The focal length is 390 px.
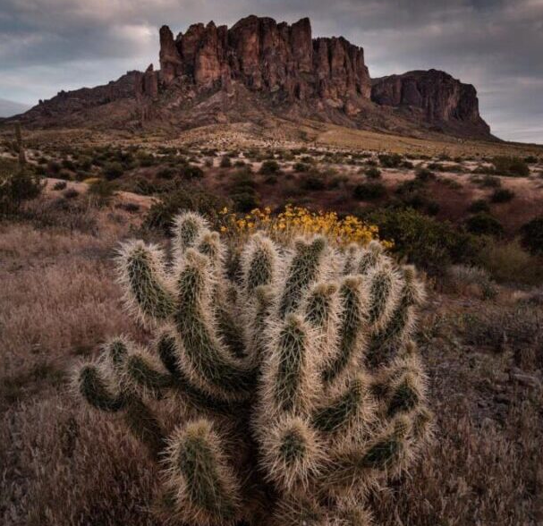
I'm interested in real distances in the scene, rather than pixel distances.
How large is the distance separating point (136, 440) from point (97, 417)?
0.63 m

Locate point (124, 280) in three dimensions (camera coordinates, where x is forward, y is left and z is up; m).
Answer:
(2.34, 0.89, -0.10)

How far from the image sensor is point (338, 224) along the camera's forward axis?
26.3ft

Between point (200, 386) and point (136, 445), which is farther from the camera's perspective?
point (136, 445)

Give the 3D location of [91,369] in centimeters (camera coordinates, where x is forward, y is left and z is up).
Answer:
(242, 113, -67)

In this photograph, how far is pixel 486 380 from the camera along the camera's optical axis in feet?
12.7

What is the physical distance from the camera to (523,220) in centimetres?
1641

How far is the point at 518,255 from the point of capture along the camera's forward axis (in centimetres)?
1045

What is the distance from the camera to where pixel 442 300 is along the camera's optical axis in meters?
6.62

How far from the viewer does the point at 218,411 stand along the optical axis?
2379 millimetres

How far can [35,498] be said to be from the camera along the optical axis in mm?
2374

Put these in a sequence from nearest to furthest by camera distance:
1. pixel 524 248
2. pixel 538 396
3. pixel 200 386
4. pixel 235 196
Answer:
pixel 200 386 → pixel 538 396 → pixel 524 248 → pixel 235 196

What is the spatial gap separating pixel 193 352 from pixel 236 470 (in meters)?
0.77

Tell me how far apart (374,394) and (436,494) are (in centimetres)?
70

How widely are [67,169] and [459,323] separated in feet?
94.2

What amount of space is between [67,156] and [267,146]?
31.1m

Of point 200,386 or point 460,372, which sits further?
point 460,372

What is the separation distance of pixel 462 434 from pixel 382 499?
986 millimetres

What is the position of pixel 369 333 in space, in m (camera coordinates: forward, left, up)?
(2.63, -0.66, -0.48)

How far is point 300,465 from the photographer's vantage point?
1.75 m

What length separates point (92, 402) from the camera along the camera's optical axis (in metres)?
2.38

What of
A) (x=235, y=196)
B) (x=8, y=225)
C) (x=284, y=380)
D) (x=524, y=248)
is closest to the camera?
(x=284, y=380)

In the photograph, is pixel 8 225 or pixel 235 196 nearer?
pixel 8 225
